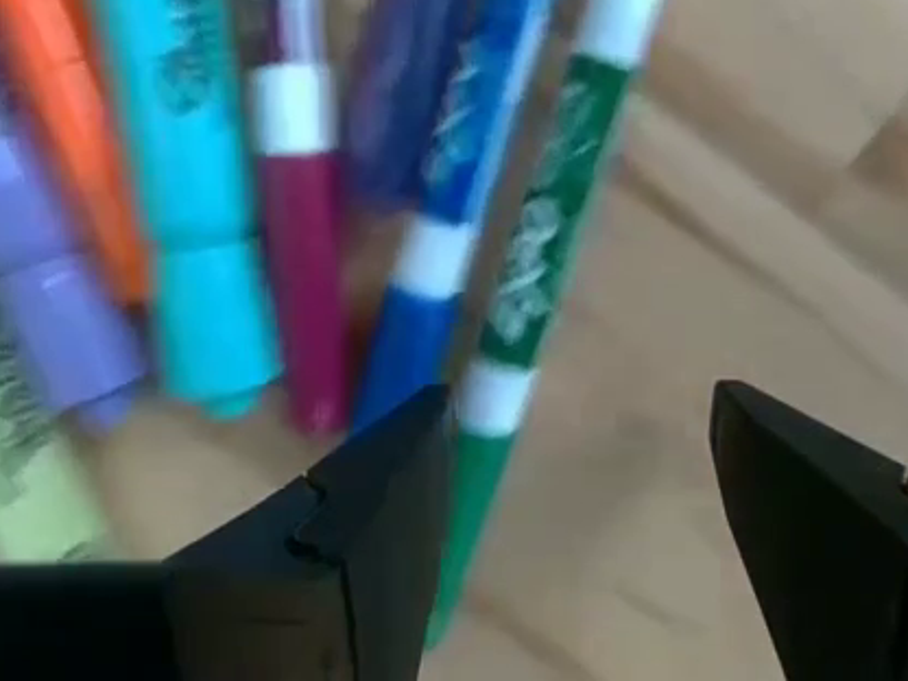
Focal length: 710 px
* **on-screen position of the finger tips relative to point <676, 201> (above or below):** Below.
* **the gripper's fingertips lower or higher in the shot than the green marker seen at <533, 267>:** Lower.
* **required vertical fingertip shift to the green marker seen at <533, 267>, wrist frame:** Up: 20 millimeters.
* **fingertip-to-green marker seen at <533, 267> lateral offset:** Left: 9 millimeters.
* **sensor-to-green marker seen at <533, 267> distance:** 110 millimeters.
